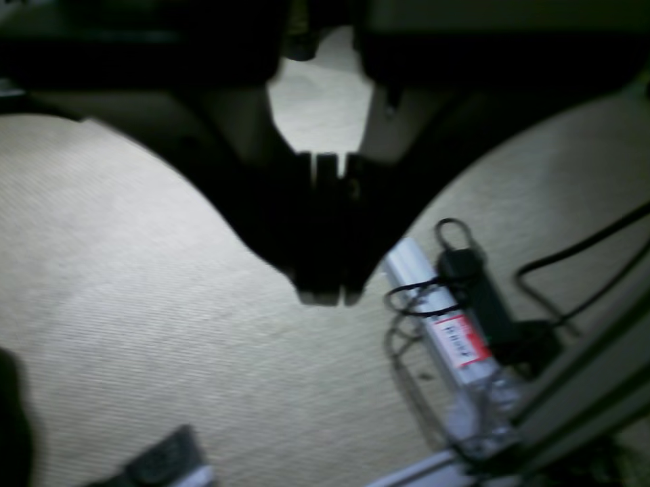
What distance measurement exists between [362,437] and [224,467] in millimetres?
188

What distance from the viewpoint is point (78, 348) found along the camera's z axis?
0.592 meters

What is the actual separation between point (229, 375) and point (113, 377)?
177 millimetres

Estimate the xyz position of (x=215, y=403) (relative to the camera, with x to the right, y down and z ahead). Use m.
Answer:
(-0.162, 0.237, 0.535)

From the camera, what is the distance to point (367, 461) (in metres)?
0.485

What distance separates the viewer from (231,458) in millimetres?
490

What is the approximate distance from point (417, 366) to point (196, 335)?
1.193 ft

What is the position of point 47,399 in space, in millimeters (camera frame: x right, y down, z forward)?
(-412, 232, 539)

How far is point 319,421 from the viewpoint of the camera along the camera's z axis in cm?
51.7

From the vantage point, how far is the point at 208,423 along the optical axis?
20.38 inches

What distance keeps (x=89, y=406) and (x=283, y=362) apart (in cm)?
28.5

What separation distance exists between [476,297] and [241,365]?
1.327 feet

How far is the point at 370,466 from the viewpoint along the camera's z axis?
48.2 cm

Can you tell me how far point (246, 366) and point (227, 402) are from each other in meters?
0.056

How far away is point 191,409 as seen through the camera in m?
0.530

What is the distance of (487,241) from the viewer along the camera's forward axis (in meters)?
0.762

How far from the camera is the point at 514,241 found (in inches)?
29.99

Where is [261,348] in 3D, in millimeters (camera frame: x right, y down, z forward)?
(-104, 172, 590)
